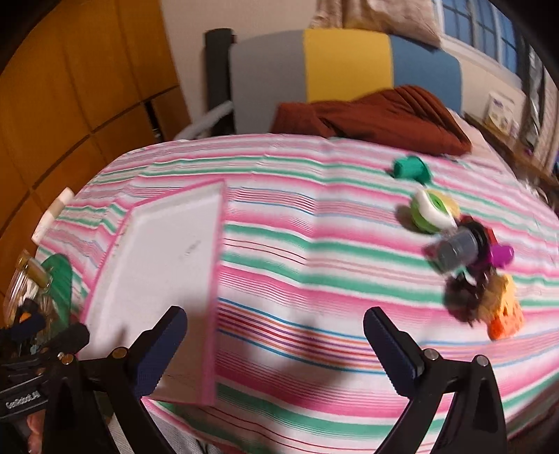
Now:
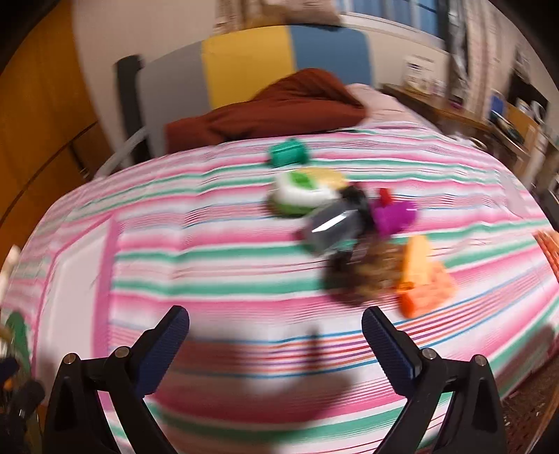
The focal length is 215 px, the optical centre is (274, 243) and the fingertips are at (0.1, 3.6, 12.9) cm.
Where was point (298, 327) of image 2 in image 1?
[432, 333]
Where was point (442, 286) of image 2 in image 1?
[517, 319]
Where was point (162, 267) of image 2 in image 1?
[294, 251]
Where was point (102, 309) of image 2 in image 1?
[214, 280]
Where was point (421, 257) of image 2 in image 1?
[509, 293]
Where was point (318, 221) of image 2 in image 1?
[451, 244]
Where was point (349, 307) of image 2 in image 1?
[463, 323]
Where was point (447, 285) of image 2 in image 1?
[519, 320]
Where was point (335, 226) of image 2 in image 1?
[463, 252]
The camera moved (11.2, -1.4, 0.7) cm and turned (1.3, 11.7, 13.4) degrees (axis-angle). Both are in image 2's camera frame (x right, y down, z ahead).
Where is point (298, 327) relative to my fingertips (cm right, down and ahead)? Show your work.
Match in image 1: (432, 333)
Lens distortion: too large to triangulate
Estimated depth ≈ 17.4 cm
Right of the camera ≈ 2.0 cm
Down from the camera ≈ 7.2 cm
From the fingertips = (right, down, depth) - fingertips = (2.0, 7.2, 17.4) - (0.1, 3.6, 12.9) = (1.9, 3.6, 4.5) cm
Is that point where the fingertips would close? no
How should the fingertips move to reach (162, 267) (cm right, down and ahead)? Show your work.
Match in image 1: (294, 251)
Lens distortion: too large to triangulate
Estimated depth ≈ 23.6 cm
Right of the camera ≈ -13.6 cm
Down from the camera ≈ 2.9 cm
From the fingertips = (right, down, depth) - fingertips = (-13.6, 2.9, 23.6) - (0.1, 3.6, 12.9) = (-13.7, -0.7, 10.7) cm
Is that point where the fingertips would close? no
